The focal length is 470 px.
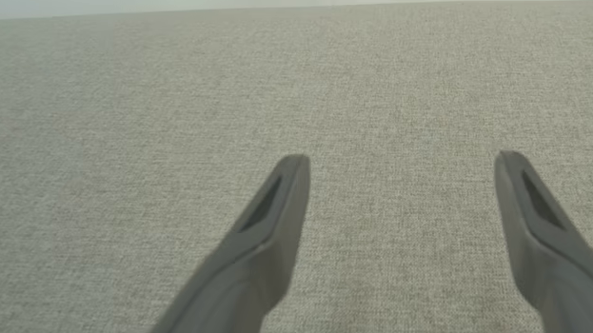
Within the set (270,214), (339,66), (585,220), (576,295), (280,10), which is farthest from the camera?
(280,10)

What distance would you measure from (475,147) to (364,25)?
17.8cm

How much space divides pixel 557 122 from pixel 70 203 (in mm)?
238

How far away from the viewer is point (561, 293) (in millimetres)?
70

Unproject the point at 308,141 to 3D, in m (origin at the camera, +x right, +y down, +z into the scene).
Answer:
(0.007, -0.013, 0.245)

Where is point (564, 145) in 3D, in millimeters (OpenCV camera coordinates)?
(129, -10, 206)

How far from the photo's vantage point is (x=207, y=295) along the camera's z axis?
0.260ft

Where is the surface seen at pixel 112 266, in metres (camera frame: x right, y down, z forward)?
(-0.071, 0.040, 0.212)

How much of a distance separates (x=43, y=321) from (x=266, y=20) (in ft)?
0.906

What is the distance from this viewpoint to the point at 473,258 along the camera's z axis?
0.173m

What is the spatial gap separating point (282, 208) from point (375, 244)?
0.101 meters

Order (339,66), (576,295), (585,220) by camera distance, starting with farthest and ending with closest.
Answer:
(339,66) > (585,220) > (576,295)

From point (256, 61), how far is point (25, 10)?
53.7cm

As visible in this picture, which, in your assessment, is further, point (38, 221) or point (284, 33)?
point (284, 33)

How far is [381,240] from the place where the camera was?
189 mm

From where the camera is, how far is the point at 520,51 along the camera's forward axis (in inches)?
11.19

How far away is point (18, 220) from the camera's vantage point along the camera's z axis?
0.245m

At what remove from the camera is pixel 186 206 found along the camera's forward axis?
8.98 inches

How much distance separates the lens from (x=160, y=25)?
423mm

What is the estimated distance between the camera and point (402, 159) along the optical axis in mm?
222

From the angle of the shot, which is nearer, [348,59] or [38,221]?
[38,221]

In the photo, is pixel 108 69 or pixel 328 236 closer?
pixel 328 236

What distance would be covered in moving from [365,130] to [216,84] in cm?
11.2
